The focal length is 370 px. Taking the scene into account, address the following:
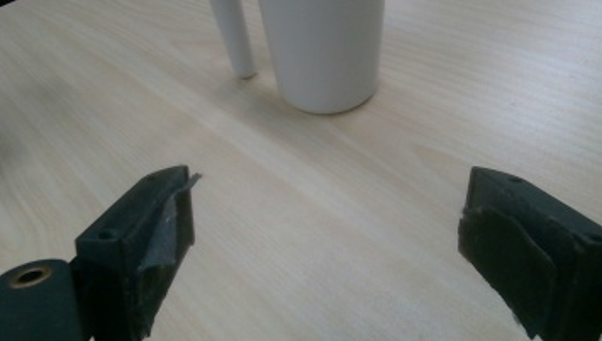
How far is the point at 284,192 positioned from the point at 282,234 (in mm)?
26

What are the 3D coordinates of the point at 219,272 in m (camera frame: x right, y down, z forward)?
(-0.039, 0.049, 0.177)

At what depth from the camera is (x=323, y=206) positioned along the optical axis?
19.3 centimetres

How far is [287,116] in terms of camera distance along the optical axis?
9.53 inches

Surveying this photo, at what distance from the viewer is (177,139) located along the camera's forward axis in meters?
0.24

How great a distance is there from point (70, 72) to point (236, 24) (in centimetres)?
18.4

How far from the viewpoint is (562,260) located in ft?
0.22

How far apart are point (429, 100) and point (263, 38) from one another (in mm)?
155

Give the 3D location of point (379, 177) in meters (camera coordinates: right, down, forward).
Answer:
(0.042, 0.004, 0.200)

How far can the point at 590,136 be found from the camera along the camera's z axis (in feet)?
0.65

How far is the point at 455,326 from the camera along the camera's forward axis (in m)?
0.15

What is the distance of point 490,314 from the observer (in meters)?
0.15

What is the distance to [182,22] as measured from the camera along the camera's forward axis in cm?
35.2

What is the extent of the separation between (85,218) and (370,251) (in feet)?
0.54

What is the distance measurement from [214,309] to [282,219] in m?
0.05

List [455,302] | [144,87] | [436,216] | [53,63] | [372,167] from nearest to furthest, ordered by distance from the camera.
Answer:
[455,302], [436,216], [372,167], [144,87], [53,63]

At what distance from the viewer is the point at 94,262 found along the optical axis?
6.4 centimetres

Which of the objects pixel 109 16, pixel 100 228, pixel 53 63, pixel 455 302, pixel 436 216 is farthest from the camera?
pixel 109 16

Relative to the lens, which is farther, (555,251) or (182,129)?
(182,129)

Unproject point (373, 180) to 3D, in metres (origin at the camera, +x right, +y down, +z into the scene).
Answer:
(0.039, 0.005, 0.199)

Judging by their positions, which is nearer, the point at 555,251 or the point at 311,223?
the point at 555,251

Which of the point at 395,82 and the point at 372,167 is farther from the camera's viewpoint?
the point at 395,82

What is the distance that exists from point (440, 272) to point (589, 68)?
7.05 inches
